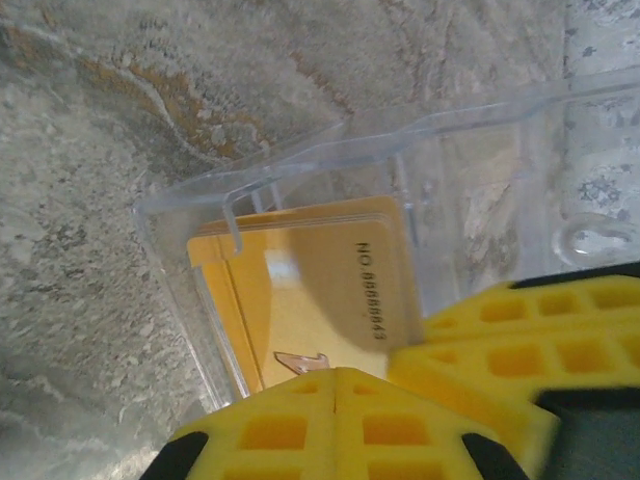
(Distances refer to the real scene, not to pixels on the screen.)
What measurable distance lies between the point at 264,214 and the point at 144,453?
7.0cm

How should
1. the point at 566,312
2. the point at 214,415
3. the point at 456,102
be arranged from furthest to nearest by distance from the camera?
1. the point at 456,102
2. the point at 566,312
3. the point at 214,415

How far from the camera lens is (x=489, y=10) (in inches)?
10.51

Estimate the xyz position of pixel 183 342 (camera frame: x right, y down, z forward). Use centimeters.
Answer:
(-3.7, 2.8, 11.2)

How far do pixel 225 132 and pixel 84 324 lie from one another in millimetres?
62

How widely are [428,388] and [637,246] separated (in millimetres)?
543

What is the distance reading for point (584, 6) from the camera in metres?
0.485

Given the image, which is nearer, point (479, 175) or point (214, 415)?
point (214, 415)

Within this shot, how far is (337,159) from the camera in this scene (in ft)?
0.512

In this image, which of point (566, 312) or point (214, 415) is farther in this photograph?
point (566, 312)

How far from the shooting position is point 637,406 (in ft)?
0.202

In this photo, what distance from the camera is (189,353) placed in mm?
114

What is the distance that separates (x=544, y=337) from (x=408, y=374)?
2.9 cm

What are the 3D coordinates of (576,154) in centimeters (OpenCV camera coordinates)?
(32.9, -11.0, 51.2)

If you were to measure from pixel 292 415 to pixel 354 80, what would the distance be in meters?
0.132

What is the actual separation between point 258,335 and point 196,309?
0.020 m

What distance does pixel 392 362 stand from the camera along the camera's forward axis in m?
0.095

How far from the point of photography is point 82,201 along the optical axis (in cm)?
9.1

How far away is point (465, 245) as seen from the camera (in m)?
0.262

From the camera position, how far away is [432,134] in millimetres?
215

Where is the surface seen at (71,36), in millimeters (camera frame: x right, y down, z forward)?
(-53, -43, 87)

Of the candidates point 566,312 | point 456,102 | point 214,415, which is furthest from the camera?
point 456,102

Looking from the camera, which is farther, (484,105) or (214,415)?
(484,105)
